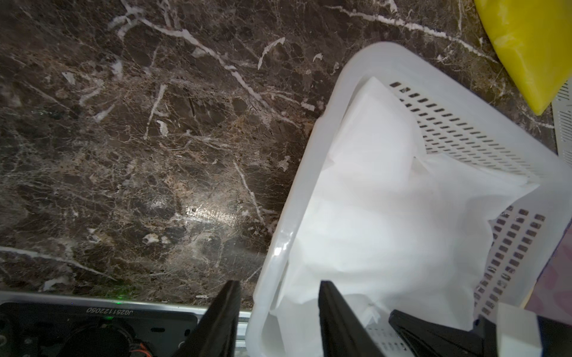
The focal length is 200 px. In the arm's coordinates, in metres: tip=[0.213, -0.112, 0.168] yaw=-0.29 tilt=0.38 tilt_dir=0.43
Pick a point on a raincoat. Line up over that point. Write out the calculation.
Raincoat: at (386, 222)
Going straight down, the gripper lands at: (243, 193)
Offset right in the image ≈ 0.184 m
Offset up in the image ≈ -0.045 m
Image right, in the arm's axes = (cos(yaw), sin(yaw)) = (cos(-0.29), sin(-0.29)) = (0.958, -0.286)
Image up, in the arm's axes = (-sin(yaw), cos(yaw)) = (0.286, 0.958)
Move = offset right × image right + offset up × image up = 0.184 × (0.958, -0.286) + (-0.045) × (0.286, 0.958) = (0.163, -0.096) m
New position = tip + move = (0.213, -0.112) + (0.163, -0.096) = (0.376, -0.208) m
Length of the move = √(0.163² + (-0.096)²) = 0.189 m
Lined up to begin with (within 0.02 m)? 0.189 ≥ 0.02, so no
